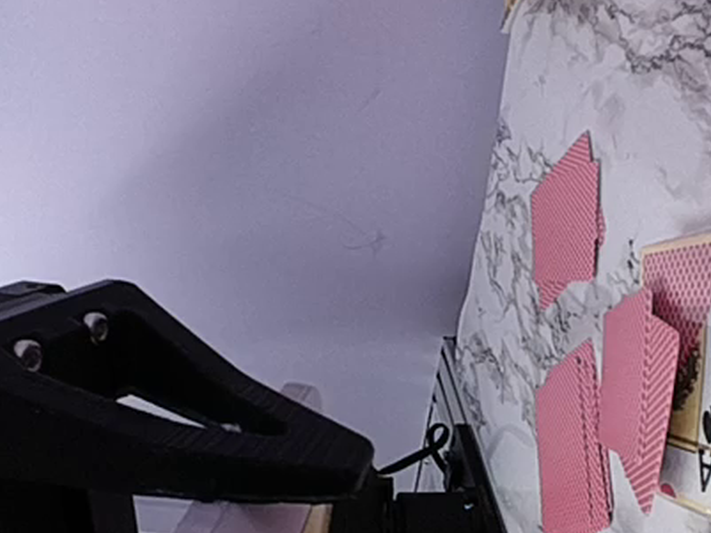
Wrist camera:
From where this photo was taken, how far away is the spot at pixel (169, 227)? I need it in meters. Maybe 0.555 meters.
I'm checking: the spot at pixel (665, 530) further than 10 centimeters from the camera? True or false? True.
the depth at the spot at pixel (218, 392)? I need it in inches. 4.6 inches.
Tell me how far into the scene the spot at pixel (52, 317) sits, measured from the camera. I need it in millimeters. The depth is 111 millimeters.
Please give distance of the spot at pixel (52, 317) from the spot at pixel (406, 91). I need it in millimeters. Looks like 446 millimeters.
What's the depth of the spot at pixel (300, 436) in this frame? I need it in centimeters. It's 10.0 centimeters away.
